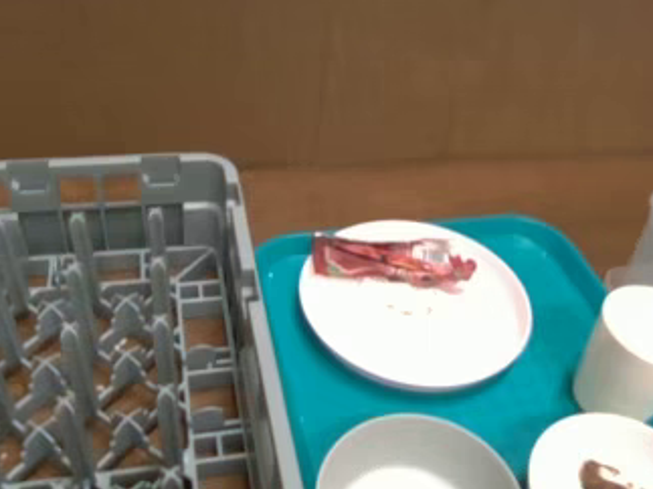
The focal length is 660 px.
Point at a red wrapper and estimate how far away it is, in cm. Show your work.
Pixel: (415, 261)
Edge pixels: (311, 258), (473, 264)
Span in pixels = sqrt((473 - 311)^2 + (264 - 258)^2) = 162 px
Actual span: about 13.7 cm
Distance from the camera = focal length * actual span / span in pixels = 660 * 13.7 / 162 = 55.8 cm
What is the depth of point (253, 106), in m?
0.624
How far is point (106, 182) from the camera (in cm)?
49.6
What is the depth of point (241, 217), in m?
0.454
